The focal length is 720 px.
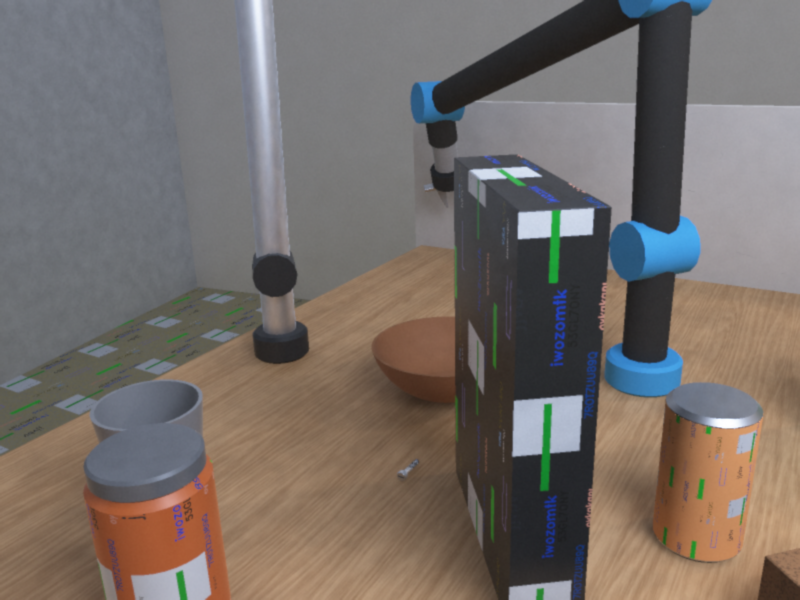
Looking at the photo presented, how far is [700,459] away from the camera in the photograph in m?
0.52

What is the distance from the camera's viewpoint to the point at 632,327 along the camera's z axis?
0.79m

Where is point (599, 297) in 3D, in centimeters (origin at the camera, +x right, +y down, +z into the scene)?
(11.4, -0.1, 41.4)

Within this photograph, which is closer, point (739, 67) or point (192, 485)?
point (192, 485)

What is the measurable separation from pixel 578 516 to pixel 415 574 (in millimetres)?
146

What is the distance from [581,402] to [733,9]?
103.50 inches

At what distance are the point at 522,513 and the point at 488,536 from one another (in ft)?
0.29

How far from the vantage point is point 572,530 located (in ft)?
1.53

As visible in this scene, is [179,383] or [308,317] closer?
[179,383]

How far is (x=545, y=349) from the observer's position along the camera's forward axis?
1.381ft

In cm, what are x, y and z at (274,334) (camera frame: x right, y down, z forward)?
(-15.7, 4.3, 90.5)

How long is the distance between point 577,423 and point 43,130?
3020 millimetres

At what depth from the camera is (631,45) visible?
8.972ft

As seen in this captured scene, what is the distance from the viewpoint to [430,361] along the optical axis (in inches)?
34.41

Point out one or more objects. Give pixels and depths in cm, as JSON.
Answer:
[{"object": "can", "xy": [706, 470], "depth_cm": 51.6}, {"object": "jar", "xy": [156, 515], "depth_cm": 43.4}]

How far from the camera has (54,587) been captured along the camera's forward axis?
543mm

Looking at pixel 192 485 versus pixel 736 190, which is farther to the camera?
pixel 736 190

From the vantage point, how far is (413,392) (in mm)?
770
